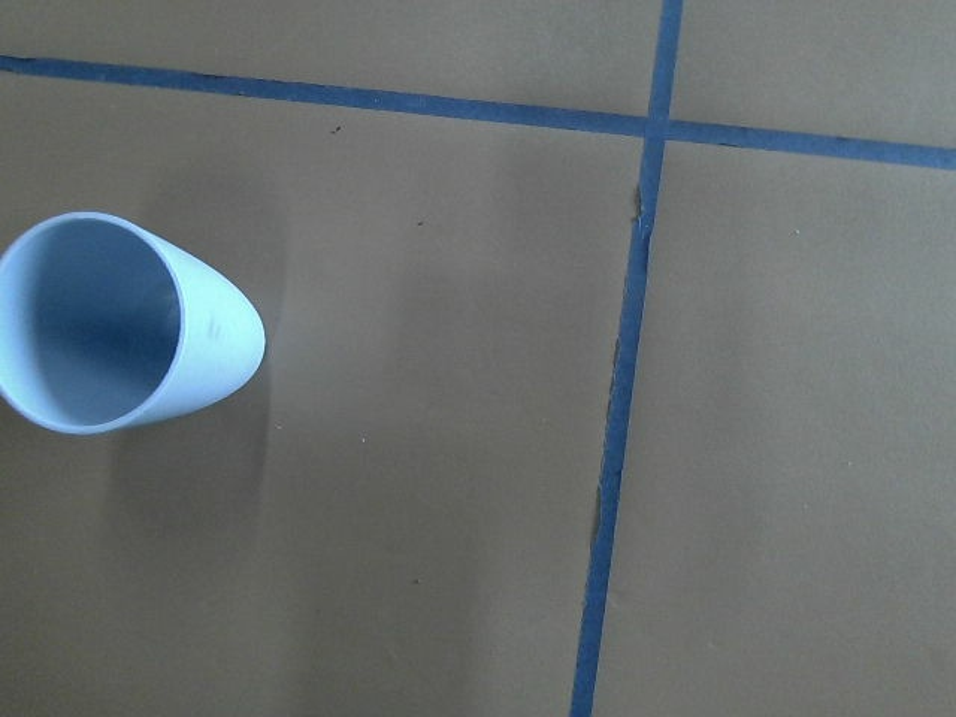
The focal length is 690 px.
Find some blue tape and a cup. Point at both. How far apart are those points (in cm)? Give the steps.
Blue tape: pixel (605, 123), depth: about 34.1 cm
Cup: pixel (124, 332), depth: about 33.0 cm
Gap across the image: about 25.4 cm
Depth gap = 34.1 - 33.0 = 1.1 cm
Straight-line distance = sqrt(gap across the image^2 + depth gap^2) = sqrt(25.4^2 + 1.1^2) = 25.4 cm
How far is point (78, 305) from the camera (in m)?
0.294
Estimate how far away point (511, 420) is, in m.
0.337
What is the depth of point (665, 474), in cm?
33.1
